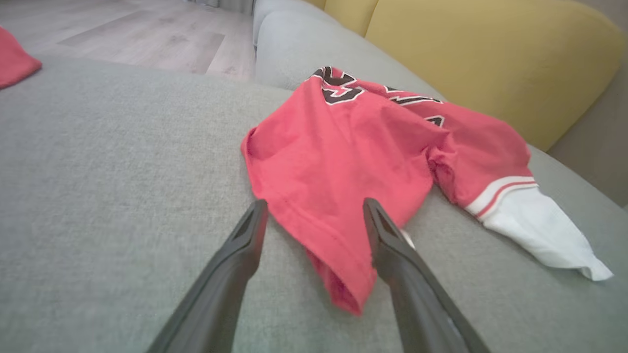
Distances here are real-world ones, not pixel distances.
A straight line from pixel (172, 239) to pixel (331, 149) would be 11.5 cm long.
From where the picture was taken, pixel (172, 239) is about 13.1 cm away.
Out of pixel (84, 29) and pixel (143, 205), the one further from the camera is pixel (84, 29).
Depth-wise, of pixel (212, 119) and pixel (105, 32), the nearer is pixel (212, 119).
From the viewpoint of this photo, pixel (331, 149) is 17.3 cm away.
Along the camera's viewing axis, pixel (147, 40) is 141.5 cm out.
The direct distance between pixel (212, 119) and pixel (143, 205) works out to 11.4 cm.
